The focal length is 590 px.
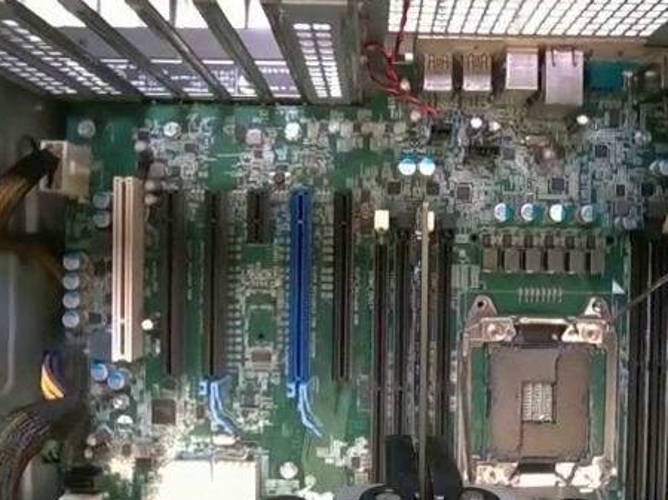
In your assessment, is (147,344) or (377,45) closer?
(377,45)

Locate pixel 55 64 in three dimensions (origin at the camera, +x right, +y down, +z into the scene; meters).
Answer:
(-0.110, -0.073, 0.241)

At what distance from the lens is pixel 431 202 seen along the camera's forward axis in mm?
282

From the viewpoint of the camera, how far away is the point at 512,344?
0.902 feet

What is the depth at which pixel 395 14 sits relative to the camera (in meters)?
0.229

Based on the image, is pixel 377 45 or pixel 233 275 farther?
pixel 233 275

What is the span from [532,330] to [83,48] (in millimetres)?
225

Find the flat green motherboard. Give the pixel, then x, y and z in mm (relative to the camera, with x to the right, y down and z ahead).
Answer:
[256, 328], at (-38, 39, 287)

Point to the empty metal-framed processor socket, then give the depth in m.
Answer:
[533, 393], 0.275 m

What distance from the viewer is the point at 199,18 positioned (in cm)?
19.6

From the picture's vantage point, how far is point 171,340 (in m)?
0.280

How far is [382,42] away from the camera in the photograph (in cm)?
25.4

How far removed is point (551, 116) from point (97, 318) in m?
0.239

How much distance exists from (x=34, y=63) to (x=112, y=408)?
0.160m

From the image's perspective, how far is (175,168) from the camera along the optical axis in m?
0.291

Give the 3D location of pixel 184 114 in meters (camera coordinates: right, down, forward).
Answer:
(-0.072, -0.065, 0.292)

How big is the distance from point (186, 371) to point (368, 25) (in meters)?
0.180

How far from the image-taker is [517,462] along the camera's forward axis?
273 mm

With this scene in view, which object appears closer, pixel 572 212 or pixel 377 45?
pixel 377 45

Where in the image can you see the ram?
(423, 328)
